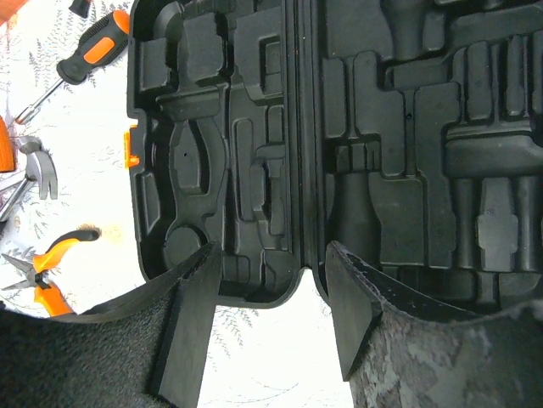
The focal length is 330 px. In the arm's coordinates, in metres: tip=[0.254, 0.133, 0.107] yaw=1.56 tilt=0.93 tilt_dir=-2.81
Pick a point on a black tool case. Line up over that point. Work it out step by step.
Black tool case: at (374, 127)
Where the gripper would land: (319, 235)
Offset right in the picture ~ 0.033 m
Offset up in the picture ~ 0.067 m
Picture right, in the arm's axes = (cos(yaw), sin(yaw)) = (cos(1.56), sin(1.56)) = (0.011, 1.000)
Picture up, in the arm's axes = (-sin(yaw), cos(yaw)) = (-1.000, 0.011)
Move = offset right * picture right + offset up * picture up = 0.033 * (0.011, 1.000) + 0.067 * (-1.000, 0.011) = (-0.067, 0.034) m
Goal = tip + move = (0.254, 0.133) + (-0.067, 0.034) = (0.187, 0.167) m
Distance to move = sqrt((-0.067)**2 + 0.034**2) = 0.075 m
Lined up already (within 0.02 m)? 0.075 >= 0.02, so no
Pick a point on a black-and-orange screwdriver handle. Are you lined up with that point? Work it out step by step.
Black-and-orange screwdriver handle: at (104, 40)
Where the gripper would land: (319, 235)
Offset right in the picture ~ -0.195 m
Offset up in the picture ~ 0.164 m
Picture right, in the arm's axes = (cos(yaw), sin(yaw)) = (cos(1.56), sin(1.56)) = (0.011, 1.000)
Picture up, in the arm's axes = (-sin(yaw), cos(yaw)) = (-1.000, 0.011)
Move = offset right * picture right + offset up * picture up = -0.195 * (0.011, 1.000) + 0.164 * (-1.000, 0.011) = (-0.166, -0.193) m
Goal = tip + move = (0.254, 0.133) + (-0.166, -0.193) = (0.088, -0.060) m
Distance to move = sqrt((-0.166)**2 + (-0.193)**2) = 0.255 m
Lined up (within 0.02 m)? 0.255 >= 0.02, so no
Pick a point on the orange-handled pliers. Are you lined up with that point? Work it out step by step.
Orange-handled pliers: at (47, 295)
Where the gripper would land: (319, 235)
Offset right in the picture ~ -0.303 m
Offset up in the picture ~ -0.078 m
Picture right, in the arm's axes = (cos(yaw), sin(yaw)) = (cos(1.56), sin(1.56)) = (0.011, 1.000)
Picture up, in the arm's axes = (-sin(yaw), cos(yaw)) = (-1.000, 0.011)
Move = offset right * picture right + offset up * picture up = -0.303 * (0.011, 1.000) + (-0.078) * (-1.000, 0.011) = (0.075, -0.304) m
Goal = tip + move = (0.254, 0.133) + (0.075, -0.304) = (0.329, -0.171) m
Distance to move = sqrt(0.075**2 + (-0.304)**2) = 0.313 m
Lined up (within 0.02 m)? 0.313 >= 0.02, so no
